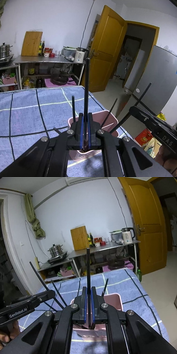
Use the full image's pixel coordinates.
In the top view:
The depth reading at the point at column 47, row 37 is 113.6 cm.
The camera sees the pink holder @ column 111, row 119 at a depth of 25.8 cm.
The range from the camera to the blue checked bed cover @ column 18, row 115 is 26.1 cm.
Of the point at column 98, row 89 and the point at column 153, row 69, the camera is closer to the point at column 153, row 69.
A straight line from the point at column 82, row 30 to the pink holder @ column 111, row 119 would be 170.1 cm long.
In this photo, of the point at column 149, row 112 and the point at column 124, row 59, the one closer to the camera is the point at column 149, row 112.
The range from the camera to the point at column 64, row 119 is 34.6 cm.
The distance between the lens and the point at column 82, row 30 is 137.6 cm.
